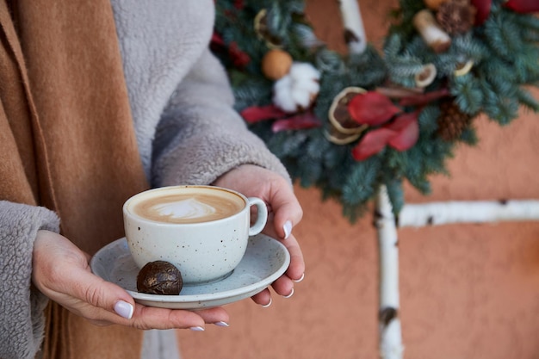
Please estimate how far the pine cone @ (452,120) lies from the chocolate truffle @ (159,279). Answer in mm. Number only.
453
Tell me the distance between the camera and the chocolate truffle @ (159,279). Answer in mm. Number only.
621
Tell me the distance from the viewpoint to the white ceramic cup @ (192,228). Answer in mm. Number only.
636
Find the distance between point (516,88) and the camera. Answer in mm. Number only.
921
Taking 2000 mm as the threshold, is the pine cone @ (452,120) beyond it from the camera? (yes/no)
No.
Say the depth of point (403,104). Answer in mm. Number only.
962
Distance, point (71,20) to the white ceramic cup @ (192,228) in mm? Number only.
248
How far is point (71,20) from me, looking through this camera in mm? Number only.
749
